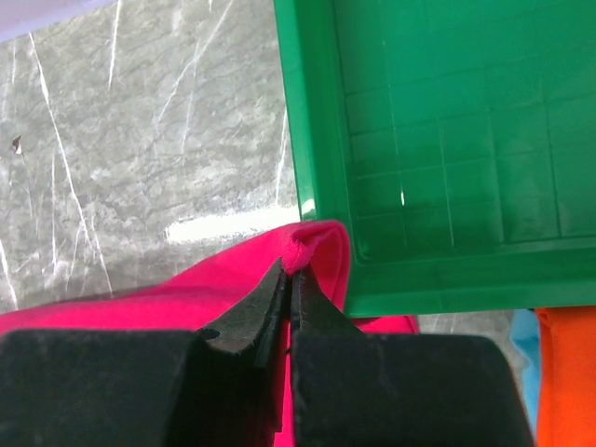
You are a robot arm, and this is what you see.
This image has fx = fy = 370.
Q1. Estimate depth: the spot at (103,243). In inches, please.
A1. It's about 11.6 inches away.

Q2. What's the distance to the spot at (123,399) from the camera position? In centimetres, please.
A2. Close to 3.0 centimetres.

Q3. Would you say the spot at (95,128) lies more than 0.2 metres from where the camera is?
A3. yes

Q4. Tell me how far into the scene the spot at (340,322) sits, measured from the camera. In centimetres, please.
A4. The camera is 8.3 centimetres from the spot at (340,322).

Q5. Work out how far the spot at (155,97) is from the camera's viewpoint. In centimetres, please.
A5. 27.2 centimetres, roughly.

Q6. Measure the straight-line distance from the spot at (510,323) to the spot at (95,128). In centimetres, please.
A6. 32.7 centimetres

